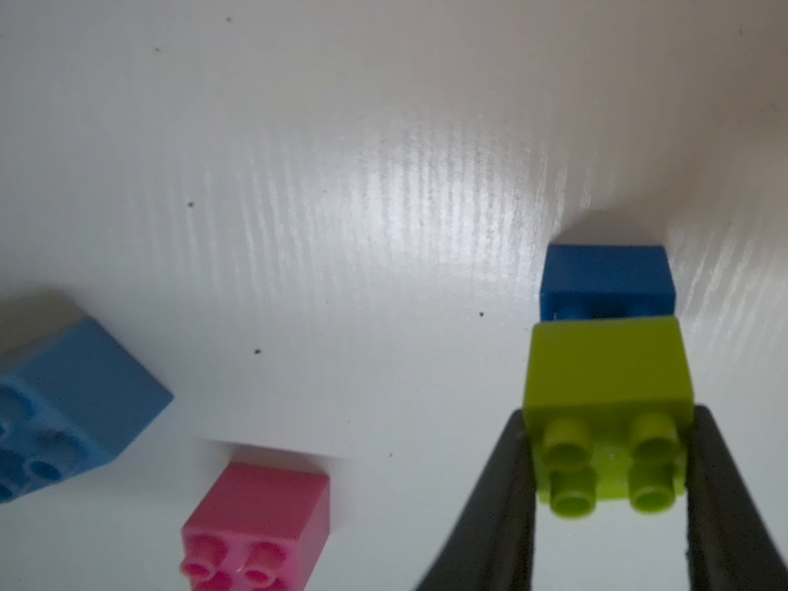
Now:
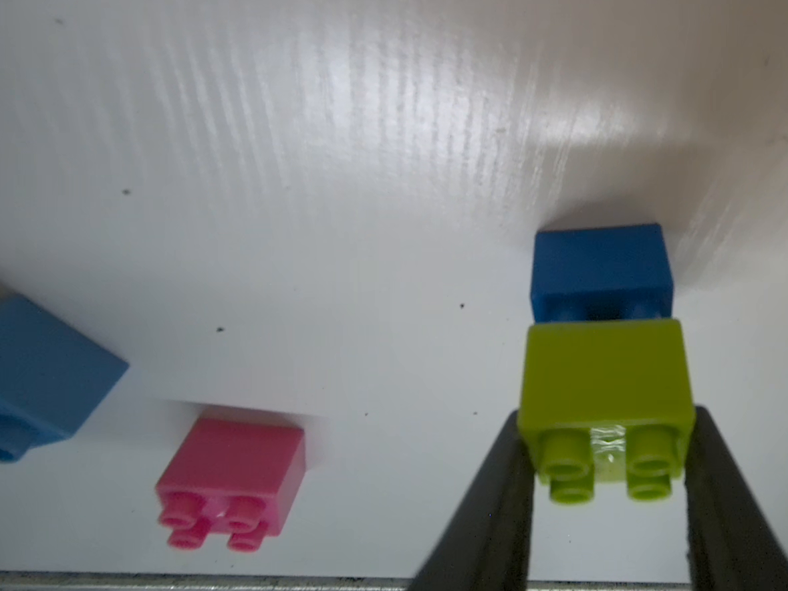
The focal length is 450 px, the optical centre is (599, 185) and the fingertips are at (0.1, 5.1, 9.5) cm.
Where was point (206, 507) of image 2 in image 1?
[227, 557]
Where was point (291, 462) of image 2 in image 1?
[314, 509]
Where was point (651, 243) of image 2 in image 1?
[655, 258]
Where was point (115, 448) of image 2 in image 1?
[150, 499]
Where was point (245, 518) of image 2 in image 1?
[265, 568]
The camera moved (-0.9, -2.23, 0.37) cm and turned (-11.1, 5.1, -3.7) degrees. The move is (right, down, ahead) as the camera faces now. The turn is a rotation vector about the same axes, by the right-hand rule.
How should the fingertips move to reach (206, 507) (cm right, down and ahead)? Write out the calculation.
Match in image 1: (227, 557)
Lens distortion: small
With the camera's turn undone = (227, 557) rotated by (11.1, -5.1, 3.7) degrees = (188, 427)
Disparity in y = 427 - 507 = -80 px
Pixels from centre = 427 - 185 = 242 px
Depth = (focal length · move down - pixels from centre · move ahead) / disparity = (450 · (-2.23) - 242 · 0.37) / (-80) = (-1003.5 - 89.54) / (-80) = -1093.04 / (-80) = 13.7 cm
Right of the camera ≈ -12.0 cm
Down from the camera ≈ 9.2 cm
From the fingertips = (right, down, depth) - fingertips = (-12.0, 9.2, 13.7) - (0.1, 5.1, 9.5) = (-12.1, 4.1, 4.2) cm
Between the fingers? no
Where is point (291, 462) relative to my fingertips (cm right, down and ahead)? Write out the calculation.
Match in image 1: (314, 509)
Lens distortion: small
With the camera's turn undone = (314, 509) rotated by (11.1, -5.1, 3.7) degrees = (273, 388)
Disparity in y = 388 - 462 = -74 px
Pixels from centre = 388 - 185 = 203 px
Depth = (focal length · move down - pixels from centre · move ahead) / disparity = (450 · (-2.23) - 203 · 0.37) / (-74) = (-1003.5 - 75.11) / (-74) = -1078.61 / (-74) = 14.6 cm
Right of the camera ≈ -10.1 cm
Down from the camera ≈ 8.4 cm
From the fingertips = (right, down, depth) - fingertips = (-10.1, 8.4, 14.6) - (0.1, 5.1, 9.5) = (-10.2, 3.3, 5.1) cm
Between the fingers? no
